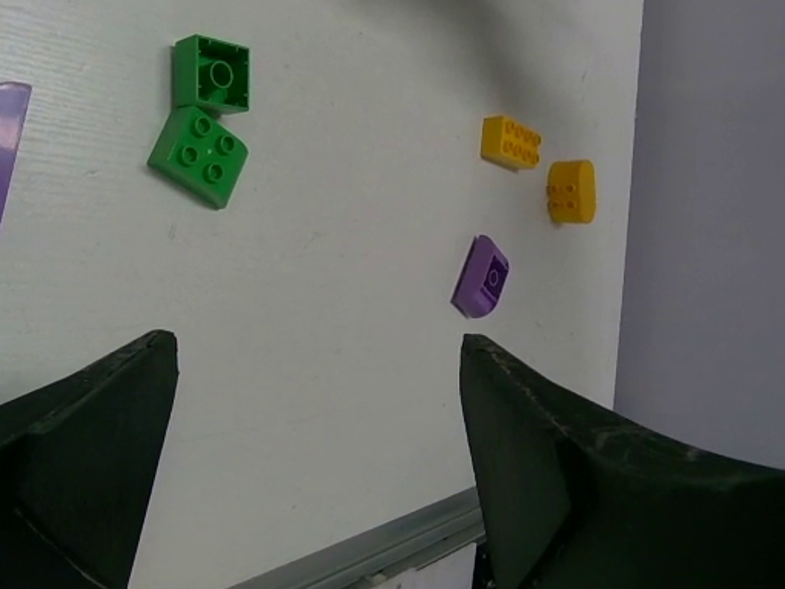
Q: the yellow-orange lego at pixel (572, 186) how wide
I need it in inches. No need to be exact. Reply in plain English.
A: A gripper closing on the yellow-orange lego at pixel (572, 186) needs an opening of about 2 in.
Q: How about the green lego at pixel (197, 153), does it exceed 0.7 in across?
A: yes
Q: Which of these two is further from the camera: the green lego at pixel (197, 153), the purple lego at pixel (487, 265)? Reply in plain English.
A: Of the green lego at pixel (197, 153) and the purple lego at pixel (487, 265), the one with the larger depth is the purple lego.
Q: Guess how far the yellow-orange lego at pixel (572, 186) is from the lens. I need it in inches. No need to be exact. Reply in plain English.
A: The depth of the yellow-orange lego at pixel (572, 186) is 23 in.
